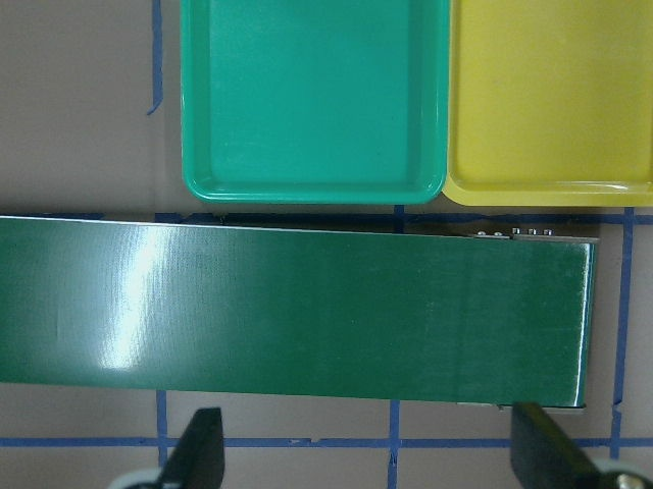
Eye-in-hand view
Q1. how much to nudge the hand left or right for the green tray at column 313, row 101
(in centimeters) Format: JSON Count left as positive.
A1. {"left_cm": 2.8}

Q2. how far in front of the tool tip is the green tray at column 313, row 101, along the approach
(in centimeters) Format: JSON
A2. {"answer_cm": 32.9}

